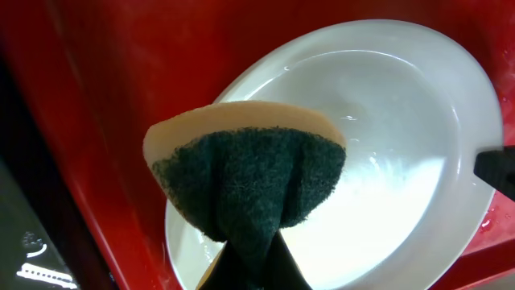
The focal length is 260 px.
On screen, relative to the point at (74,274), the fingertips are higher.
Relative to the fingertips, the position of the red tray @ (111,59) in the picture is higher.
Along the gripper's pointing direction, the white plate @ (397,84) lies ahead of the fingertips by 7.0 cm.
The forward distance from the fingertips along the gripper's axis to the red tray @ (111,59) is 4.2 cm.
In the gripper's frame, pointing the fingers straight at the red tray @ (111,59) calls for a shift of 6.0 cm left and 5.7 cm up.
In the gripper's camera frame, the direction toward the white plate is up.
